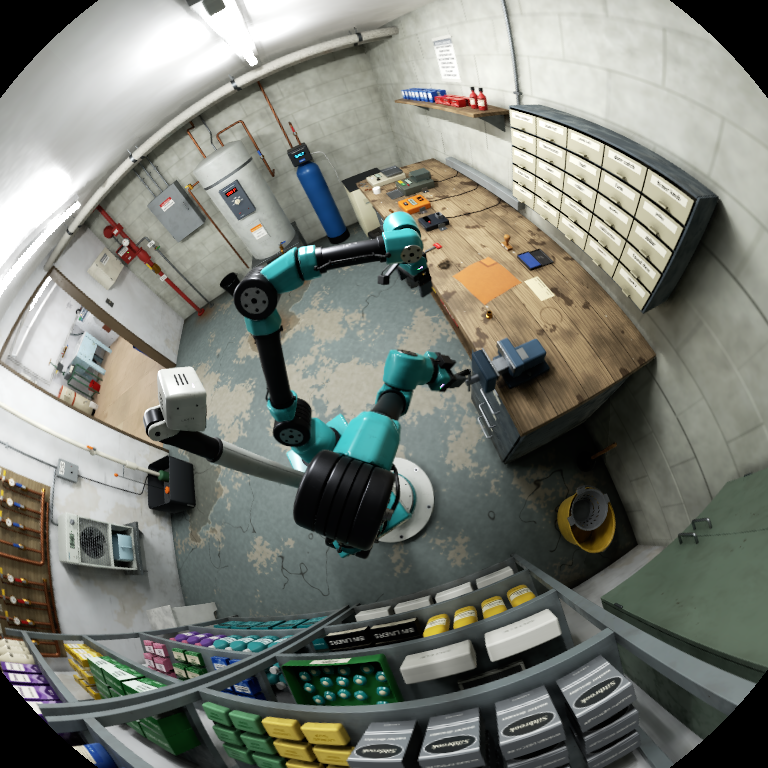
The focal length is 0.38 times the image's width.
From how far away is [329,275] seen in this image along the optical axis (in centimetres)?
283.0

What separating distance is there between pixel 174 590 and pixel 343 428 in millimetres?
2454

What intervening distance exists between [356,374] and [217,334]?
1980mm

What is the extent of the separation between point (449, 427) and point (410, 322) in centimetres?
92.2

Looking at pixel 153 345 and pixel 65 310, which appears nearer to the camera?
pixel 153 345

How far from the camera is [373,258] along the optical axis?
0.595 metres

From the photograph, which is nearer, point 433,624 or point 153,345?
point 433,624

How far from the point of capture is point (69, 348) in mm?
3347

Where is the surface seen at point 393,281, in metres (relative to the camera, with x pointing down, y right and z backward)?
(-0.941, 0.087, -2.536)

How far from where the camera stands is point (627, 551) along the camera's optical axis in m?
1.110

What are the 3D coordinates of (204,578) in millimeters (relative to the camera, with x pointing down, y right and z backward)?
(1642, -1516, -1711)

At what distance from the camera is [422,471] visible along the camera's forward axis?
5.554 ft

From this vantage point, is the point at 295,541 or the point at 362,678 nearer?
the point at 362,678

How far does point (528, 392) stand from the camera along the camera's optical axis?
88.2 centimetres

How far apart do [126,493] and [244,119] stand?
3635mm

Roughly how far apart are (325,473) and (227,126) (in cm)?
330.2

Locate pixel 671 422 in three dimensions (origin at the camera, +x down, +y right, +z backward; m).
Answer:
(0.161, 1.199, -0.768)

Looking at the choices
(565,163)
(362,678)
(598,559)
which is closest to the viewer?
(362,678)

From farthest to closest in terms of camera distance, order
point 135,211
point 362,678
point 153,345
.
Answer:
point 153,345
point 135,211
point 362,678

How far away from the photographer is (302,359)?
2.403 metres

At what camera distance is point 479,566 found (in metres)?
1.382

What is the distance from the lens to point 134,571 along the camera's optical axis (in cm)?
124.2

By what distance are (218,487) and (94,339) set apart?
5161 mm
